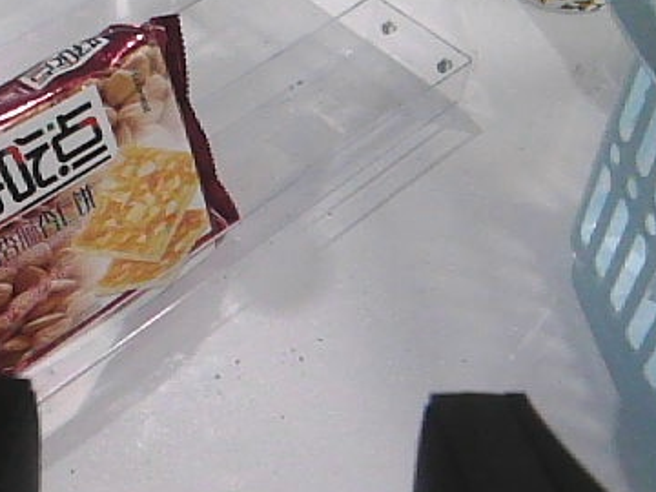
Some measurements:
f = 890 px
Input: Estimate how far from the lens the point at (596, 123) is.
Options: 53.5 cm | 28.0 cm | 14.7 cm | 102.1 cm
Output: 53.5 cm
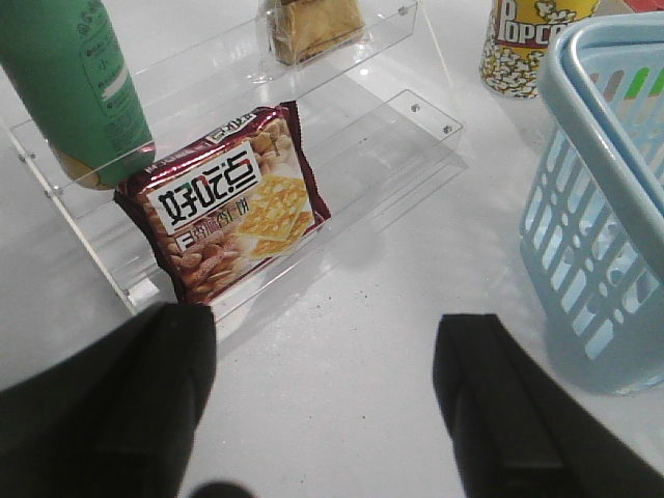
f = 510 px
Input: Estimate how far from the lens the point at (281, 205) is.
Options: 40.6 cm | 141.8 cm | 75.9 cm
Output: 40.6 cm
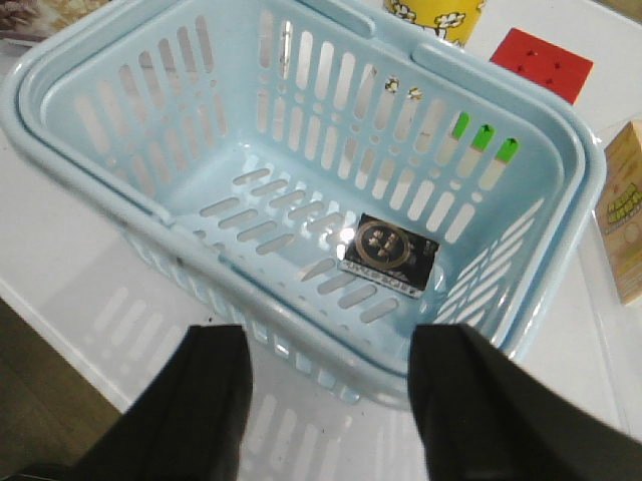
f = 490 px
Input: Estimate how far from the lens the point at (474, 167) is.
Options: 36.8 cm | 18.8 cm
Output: 36.8 cm
